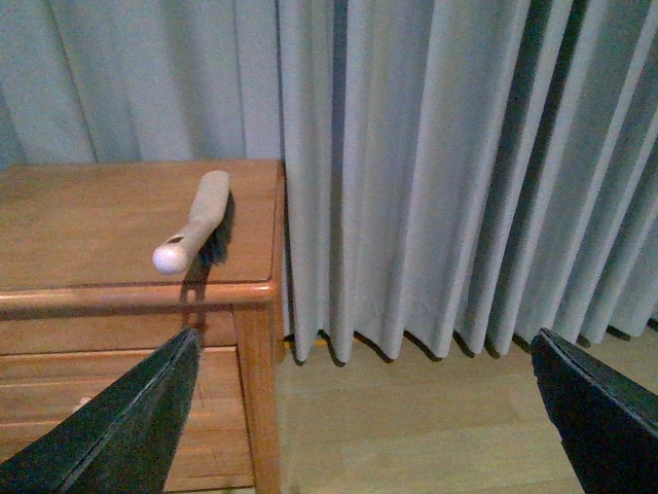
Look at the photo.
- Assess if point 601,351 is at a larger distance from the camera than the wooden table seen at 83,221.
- Yes.
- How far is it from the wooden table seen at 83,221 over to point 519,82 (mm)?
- 731 mm.
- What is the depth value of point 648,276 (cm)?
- 99.0 cm.
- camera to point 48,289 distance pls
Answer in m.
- 0.416 m.
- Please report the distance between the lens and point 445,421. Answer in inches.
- 33.2 in.
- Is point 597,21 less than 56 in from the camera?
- Yes.
